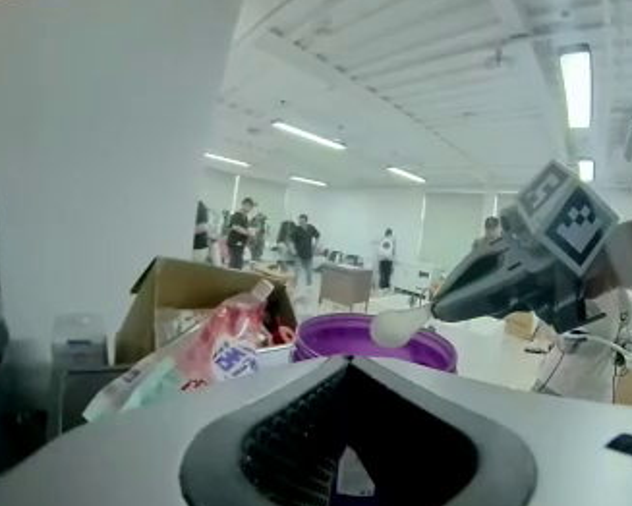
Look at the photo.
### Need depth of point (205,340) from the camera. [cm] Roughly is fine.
Around 32 cm

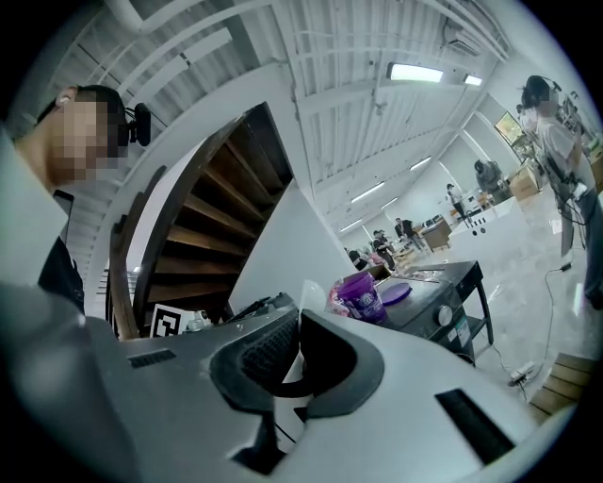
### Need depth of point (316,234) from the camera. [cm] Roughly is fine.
Around 197 cm

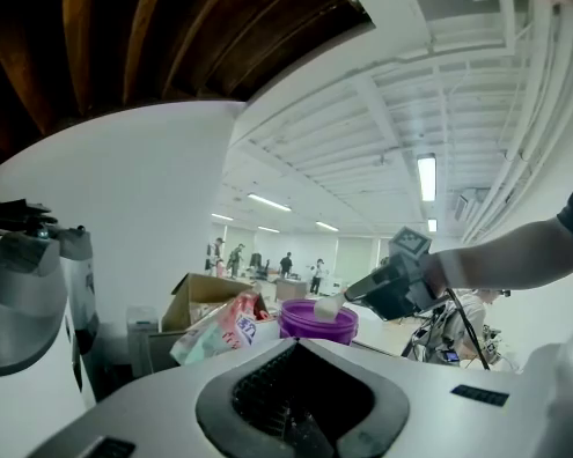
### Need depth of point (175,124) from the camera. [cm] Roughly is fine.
Around 117 cm

